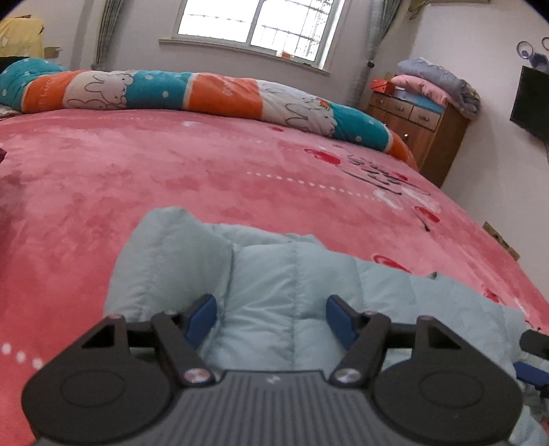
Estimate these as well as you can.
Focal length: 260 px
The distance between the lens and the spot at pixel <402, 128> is 1460 mm.
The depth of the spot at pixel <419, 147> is 1325 mm.
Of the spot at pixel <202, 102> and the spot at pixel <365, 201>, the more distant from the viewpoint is the spot at pixel <202, 102>.
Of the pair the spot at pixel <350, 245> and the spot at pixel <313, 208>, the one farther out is the spot at pixel <313, 208>.
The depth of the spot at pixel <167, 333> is 80 mm.
